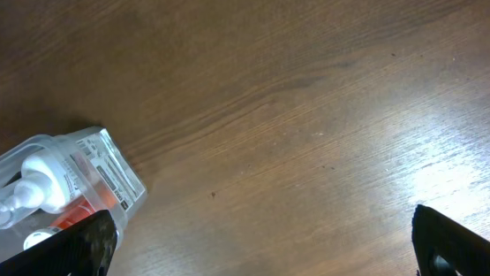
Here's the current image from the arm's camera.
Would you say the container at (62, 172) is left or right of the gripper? left
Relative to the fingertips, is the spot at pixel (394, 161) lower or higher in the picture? higher
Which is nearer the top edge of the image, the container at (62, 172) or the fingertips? the container at (62, 172)
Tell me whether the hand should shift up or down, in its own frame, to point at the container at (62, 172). down
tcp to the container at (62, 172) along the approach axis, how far 147 mm
